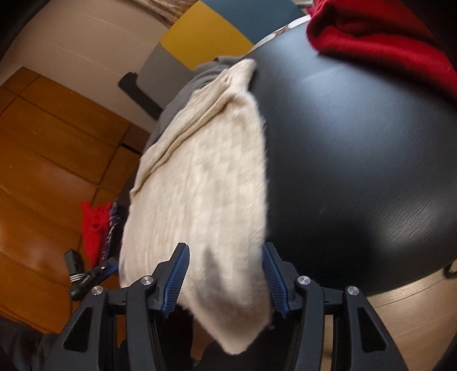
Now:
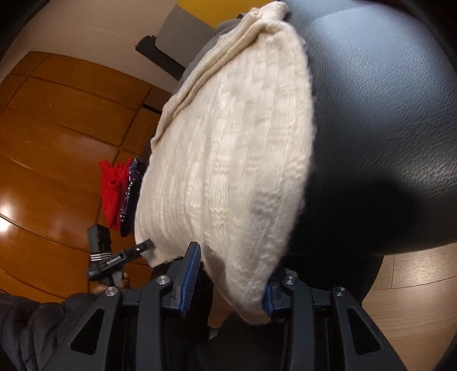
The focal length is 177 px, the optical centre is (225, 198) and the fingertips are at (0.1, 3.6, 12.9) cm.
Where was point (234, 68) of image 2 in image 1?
[205, 137]
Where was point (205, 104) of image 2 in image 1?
[180, 170]
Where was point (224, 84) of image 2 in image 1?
[197, 155]
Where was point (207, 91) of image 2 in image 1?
[182, 155]
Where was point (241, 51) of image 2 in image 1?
[212, 118]
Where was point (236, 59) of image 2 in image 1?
[207, 127]
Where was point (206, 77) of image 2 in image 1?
[181, 140]
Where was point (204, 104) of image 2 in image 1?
[180, 170]
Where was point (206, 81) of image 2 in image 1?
[181, 143]
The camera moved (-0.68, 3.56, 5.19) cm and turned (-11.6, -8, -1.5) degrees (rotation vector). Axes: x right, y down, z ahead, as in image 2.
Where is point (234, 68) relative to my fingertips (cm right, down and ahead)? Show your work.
Match in image 1: (205, 137)
Lens distortion: too large to triangulate
Depth ≈ 18.8 cm
Right of the camera ≈ 1.2 cm
Down from the camera ≈ -17.4 cm
From the fingertips = (right, down, depth) - fingertips = (1.2, -17.4, 18.8) - (0.1, 3.6, 12.9) = (1.1, -21.0, 5.9) cm
Between the fingers? no
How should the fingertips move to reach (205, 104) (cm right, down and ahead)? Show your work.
Match in image 1: (180, 170)
Lens distortion: too large to triangulate
Depth ≈ 22.7 cm
Right of the camera ≈ -2.9 cm
Down from the camera ≈ -13.6 cm
From the fingertips = (right, down, depth) - fingertips = (-2.9, -13.6, 22.7) - (0.1, 3.6, 12.9) = (-3.0, -17.2, 9.8) cm
Between the fingers? no
